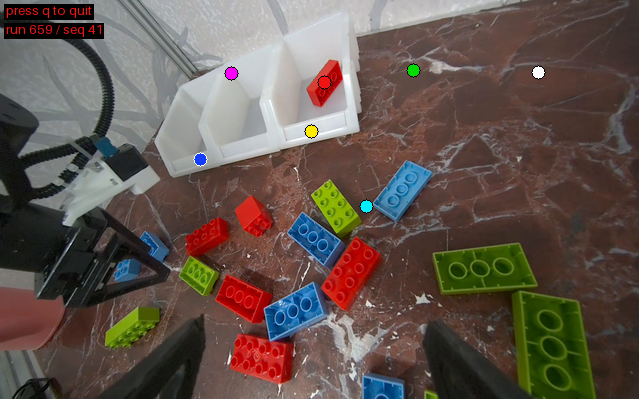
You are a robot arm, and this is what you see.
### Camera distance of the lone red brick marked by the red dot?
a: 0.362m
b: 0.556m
a: 0.362m

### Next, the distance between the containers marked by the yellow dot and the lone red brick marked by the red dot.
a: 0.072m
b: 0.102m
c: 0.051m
b: 0.102m

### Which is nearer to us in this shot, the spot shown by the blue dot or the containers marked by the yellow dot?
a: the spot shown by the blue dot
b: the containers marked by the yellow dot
b: the containers marked by the yellow dot

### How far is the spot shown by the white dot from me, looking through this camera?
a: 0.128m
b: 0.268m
b: 0.268m

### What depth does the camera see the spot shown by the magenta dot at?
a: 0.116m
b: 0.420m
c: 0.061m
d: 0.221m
b: 0.420m

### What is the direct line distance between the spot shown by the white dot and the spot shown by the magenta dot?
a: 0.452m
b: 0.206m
a: 0.452m

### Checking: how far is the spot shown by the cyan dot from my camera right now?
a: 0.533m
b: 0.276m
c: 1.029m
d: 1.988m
b: 0.276m

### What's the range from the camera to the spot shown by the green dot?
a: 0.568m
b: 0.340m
b: 0.340m

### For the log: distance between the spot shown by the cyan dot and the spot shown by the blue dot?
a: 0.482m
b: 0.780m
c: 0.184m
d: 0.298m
d: 0.298m

